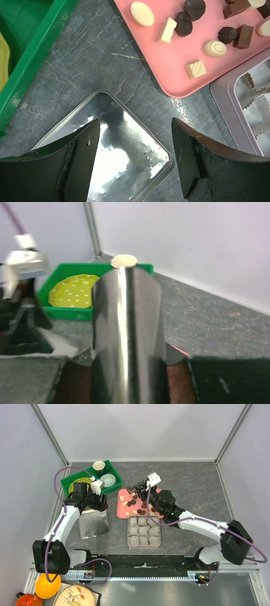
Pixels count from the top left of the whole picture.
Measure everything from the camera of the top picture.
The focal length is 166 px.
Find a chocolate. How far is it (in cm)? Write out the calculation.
Location: (214, 48)
Edges: (202, 48), (226, 48)
Size in the image = 226 − 202 = 24 px
True size ≈ 3.7 cm
Depth = focal length × true size / size in the image = 166 × 3.7 / 24 = 25.6 cm
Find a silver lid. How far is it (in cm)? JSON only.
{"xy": [126, 151], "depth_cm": 27.3}
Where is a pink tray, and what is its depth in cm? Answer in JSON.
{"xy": [160, 67], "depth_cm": 26.6}
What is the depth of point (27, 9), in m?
0.233
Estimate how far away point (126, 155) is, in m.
0.273
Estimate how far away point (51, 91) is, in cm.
24.9
